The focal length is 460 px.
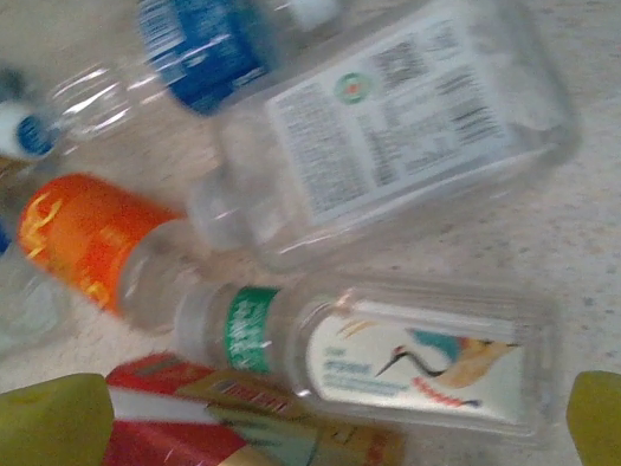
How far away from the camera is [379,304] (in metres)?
0.175

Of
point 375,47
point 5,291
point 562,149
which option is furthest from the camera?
point 5,291

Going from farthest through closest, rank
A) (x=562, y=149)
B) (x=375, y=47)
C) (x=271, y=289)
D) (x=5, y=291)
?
(x=5, y=291) → (x=271, y=289) → (x=375, y=47) → (x=562, y=149)

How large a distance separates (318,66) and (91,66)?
112mm

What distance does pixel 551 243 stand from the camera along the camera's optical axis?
205mm

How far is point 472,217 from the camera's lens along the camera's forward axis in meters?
0.217

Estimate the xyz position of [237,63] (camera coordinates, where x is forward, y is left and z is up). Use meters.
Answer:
(0.208, 0.033, 0.077)

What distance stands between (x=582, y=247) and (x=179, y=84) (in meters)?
0.198

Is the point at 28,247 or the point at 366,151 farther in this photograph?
the point at 28,247

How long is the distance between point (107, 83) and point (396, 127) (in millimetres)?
139

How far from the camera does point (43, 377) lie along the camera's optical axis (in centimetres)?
30.1

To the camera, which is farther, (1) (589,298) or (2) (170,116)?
(2) (170,116)

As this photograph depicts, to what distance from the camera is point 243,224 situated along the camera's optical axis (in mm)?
202

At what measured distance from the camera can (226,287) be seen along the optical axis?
0.719 feet

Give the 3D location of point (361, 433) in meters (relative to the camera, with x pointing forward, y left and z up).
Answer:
(0.194, -0.021, -0.084)

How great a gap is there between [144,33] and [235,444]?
0.595ft

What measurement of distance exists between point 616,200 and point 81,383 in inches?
8.37

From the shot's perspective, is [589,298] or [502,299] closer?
[502,299]

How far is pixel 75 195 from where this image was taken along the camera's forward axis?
0.226m

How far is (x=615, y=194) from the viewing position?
19.7cm

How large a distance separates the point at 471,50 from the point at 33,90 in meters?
0.235

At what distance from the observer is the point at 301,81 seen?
195 millimetres

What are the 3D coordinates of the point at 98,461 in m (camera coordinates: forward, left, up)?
(0.094, 0.042, -0.045)
